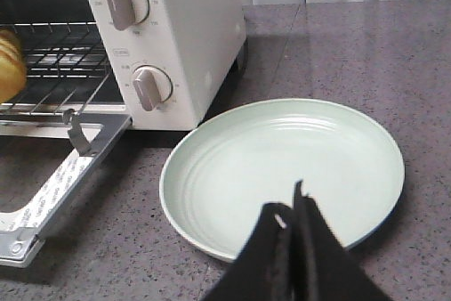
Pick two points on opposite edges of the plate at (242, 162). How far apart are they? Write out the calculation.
Real size ≈ 19.2 cm
Edges: (159, 191), (403, 162)
Apparent size = √((403 − 159)² + (191 − 162)²) = 246 px
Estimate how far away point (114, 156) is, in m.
0.432
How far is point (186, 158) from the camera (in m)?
0.386
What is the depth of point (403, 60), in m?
0.543
